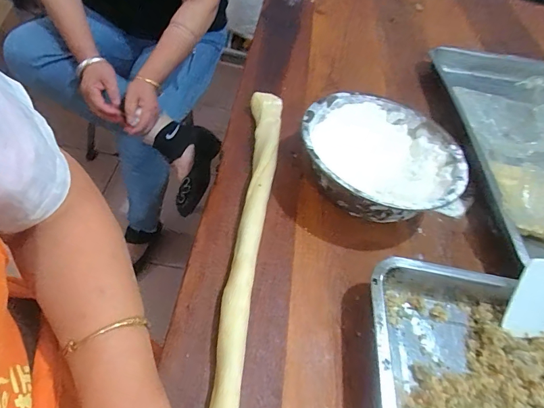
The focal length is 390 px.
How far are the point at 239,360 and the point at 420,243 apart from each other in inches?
11.88

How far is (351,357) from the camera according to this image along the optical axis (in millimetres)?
408

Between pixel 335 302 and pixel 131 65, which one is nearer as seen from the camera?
pixel 335 302

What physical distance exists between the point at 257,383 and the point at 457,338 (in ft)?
0.75

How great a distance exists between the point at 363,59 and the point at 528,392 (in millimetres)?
1166

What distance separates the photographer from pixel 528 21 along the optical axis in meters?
1.11

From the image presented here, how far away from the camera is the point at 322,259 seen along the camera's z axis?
1.552ft

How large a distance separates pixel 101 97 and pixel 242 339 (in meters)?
0.54

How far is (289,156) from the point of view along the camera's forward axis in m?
0.59

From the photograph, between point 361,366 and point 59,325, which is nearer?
point 59,325

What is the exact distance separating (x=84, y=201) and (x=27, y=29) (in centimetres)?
59.2

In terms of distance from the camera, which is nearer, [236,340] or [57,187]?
[57,187]

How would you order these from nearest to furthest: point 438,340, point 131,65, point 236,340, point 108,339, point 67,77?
point 108,339 < point 236,340 < point 438,340 < point 67,77 < point 131,65

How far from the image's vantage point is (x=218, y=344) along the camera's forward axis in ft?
1.24

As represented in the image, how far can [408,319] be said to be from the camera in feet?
1.44

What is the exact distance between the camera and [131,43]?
838 millimetres

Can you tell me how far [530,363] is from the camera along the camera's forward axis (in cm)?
40.7

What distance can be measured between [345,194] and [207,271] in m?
0.20

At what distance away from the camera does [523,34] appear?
113.8 centimetres

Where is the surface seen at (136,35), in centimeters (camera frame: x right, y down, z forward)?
(-29.2, -36.3, 82.0)

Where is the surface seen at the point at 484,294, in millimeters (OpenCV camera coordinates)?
(248, 106, 457)

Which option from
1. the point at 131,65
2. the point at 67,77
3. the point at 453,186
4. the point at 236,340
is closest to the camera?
the point at 236,340

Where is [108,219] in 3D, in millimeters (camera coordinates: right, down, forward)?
(-138, 13, 324)
